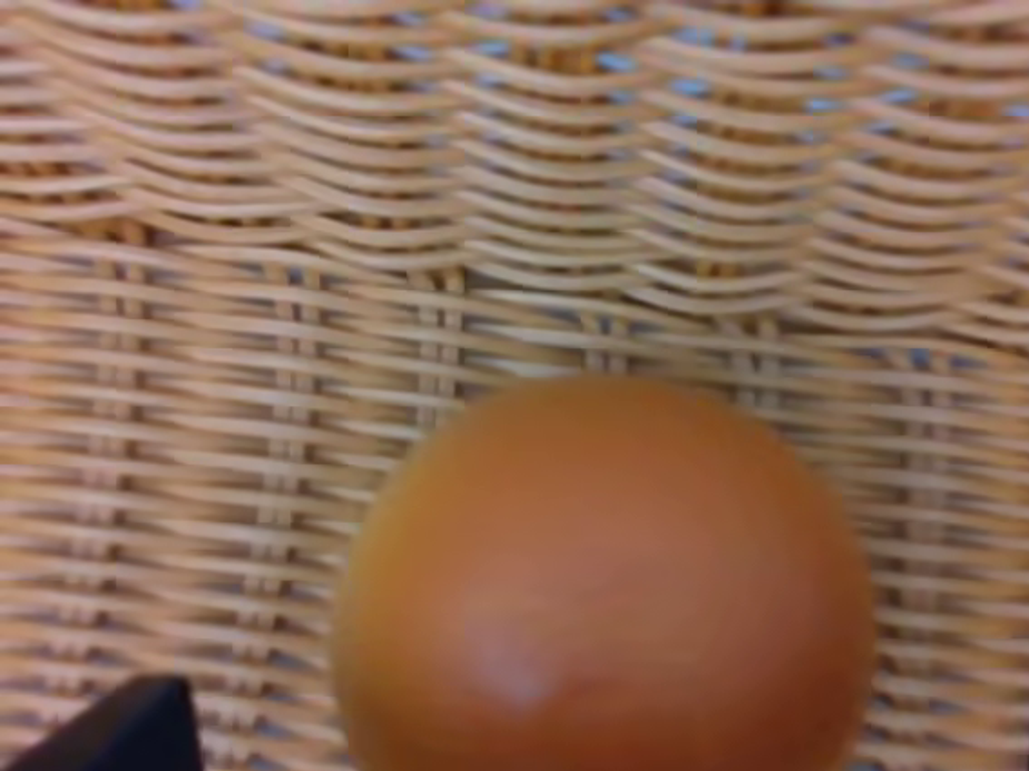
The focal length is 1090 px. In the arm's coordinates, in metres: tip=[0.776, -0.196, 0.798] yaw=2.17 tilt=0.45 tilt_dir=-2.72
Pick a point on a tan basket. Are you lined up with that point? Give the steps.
Tan basket: at (300, 225)
Going straight down, the gripper lands at: (578, 654)
Gap right in the picture ≈ -0.043 m
Gap up in the picture ≈ 0.067 m
Picture right, in the arm's axes = (cos(yaw), sin(yaw)) = (cos(2.17), sin(2.17)) = (-0.564, 0.826)
Picture up, in the arm's axes = (-sin(yaw), cos(yaw)) = (-0.826, -0.564)
Move = gap right × picture right + gap up × picture up = -0.043 × (-0.564, 0.826) + 0.067 × (-0.826, -0.564) = (-0.031, -0.073) m
New position = tip + move = (0.776, -0.196) + (-0.031, -0.073) = (0.745, -0.269) m
Length of the move = √((-0.031)² + (-0.073)²) = 0.079 m
Lined up (within 0.02 m)? 0.079 ≥ 0.02, so no
